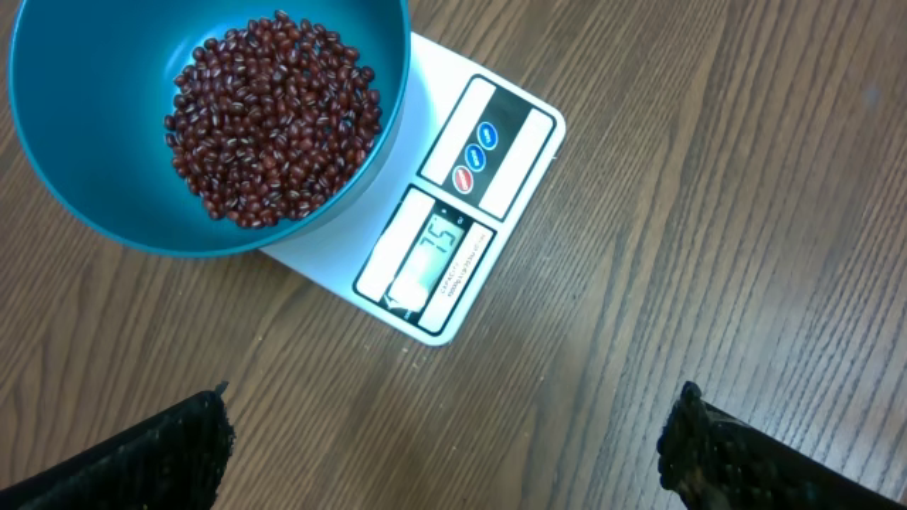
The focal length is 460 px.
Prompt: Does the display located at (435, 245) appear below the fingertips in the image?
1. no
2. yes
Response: 1. no

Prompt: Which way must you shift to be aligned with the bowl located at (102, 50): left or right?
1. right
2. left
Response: 2. left

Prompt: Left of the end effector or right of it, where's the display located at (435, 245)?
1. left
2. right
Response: 1. left

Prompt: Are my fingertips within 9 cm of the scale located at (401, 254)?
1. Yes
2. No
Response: 2. No

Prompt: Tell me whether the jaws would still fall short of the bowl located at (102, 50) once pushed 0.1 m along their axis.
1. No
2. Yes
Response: 2. Yes

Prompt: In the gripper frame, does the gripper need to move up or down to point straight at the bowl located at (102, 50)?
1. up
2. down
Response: 1. up

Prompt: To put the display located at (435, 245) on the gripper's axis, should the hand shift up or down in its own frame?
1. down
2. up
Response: 1. down

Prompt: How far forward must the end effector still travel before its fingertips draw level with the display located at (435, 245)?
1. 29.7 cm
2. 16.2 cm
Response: 2. 16.2 cm

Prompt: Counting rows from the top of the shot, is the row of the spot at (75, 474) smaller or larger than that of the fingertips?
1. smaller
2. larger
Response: 2. larger

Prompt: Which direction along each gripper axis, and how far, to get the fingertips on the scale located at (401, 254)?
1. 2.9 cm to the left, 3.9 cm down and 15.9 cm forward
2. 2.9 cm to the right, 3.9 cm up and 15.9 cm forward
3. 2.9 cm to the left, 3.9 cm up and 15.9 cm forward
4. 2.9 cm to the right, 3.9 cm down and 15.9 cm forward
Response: 1. 2.9 cm to the left, 3.9 cm down and 15.9 cm forward

